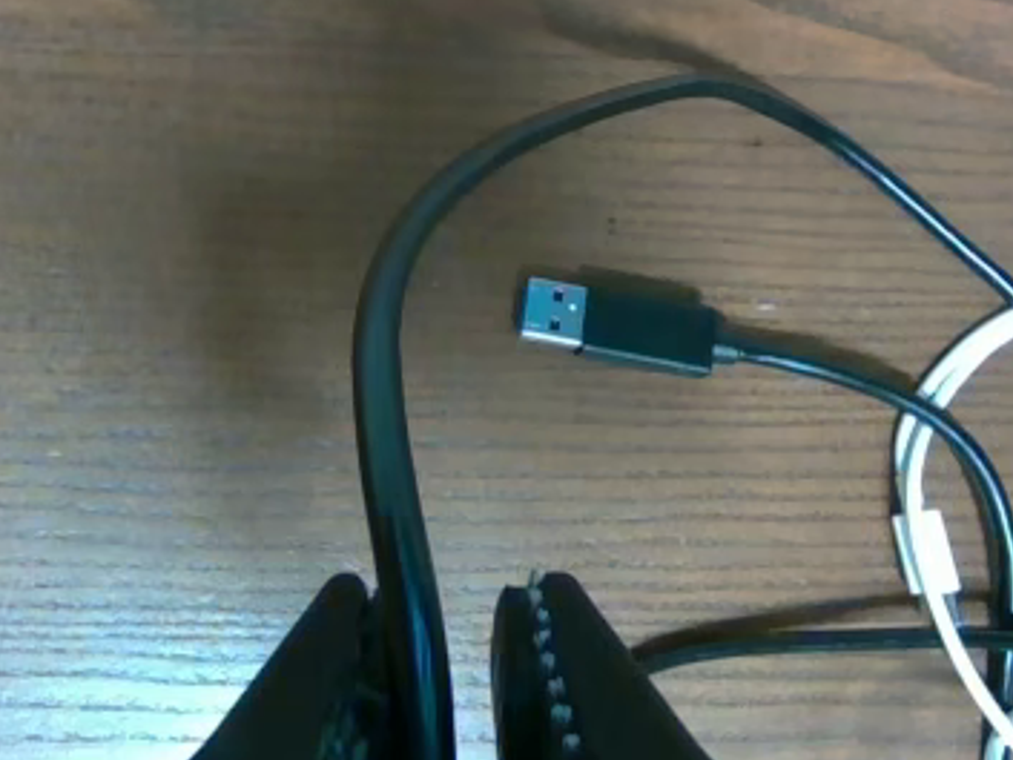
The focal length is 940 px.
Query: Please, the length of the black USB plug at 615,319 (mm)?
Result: 43 millimetres
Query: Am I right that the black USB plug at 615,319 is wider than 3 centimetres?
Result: No
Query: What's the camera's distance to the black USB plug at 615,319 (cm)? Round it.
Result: 19 centimetres
